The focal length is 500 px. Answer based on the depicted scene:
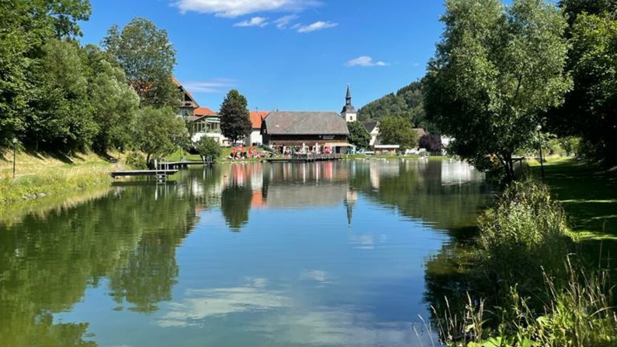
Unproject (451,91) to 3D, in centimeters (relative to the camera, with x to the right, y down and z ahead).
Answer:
(635, -363, 2227)

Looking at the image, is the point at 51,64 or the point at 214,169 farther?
the point at 214,169

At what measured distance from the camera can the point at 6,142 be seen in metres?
35.2

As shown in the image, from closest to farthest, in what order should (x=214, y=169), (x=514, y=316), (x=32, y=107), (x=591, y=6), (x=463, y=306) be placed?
1. (x=514, y=316)
2. (x=463, y=306)
3. (x=591, y=6)
4. (x=32, y=107)
5. (x=214, y=169)

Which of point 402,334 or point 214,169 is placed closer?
point 402,334

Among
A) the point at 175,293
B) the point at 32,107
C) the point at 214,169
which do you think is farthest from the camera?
the point at 214,169

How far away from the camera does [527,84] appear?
66.6 ft

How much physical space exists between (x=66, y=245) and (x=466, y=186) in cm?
2705

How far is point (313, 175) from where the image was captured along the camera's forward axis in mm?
52188

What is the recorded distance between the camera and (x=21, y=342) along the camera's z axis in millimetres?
7805

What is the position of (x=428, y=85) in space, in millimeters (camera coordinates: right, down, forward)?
(6755, -4952, 28344)

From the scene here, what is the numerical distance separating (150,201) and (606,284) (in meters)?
23.5

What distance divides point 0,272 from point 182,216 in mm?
10075

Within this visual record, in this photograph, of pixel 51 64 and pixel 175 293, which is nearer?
pixel 175 293

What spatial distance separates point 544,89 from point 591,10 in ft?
51.4

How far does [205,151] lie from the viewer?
7756 cm

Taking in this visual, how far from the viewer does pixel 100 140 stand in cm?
5088

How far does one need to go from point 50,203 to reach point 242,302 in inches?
770

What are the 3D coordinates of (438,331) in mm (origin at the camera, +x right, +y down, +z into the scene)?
(2126, 2584, 8203)

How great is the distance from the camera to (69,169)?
35188 millimetres

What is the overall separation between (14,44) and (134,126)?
1969 centimetres

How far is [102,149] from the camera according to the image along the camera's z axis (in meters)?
52.2

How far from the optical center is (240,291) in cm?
1071
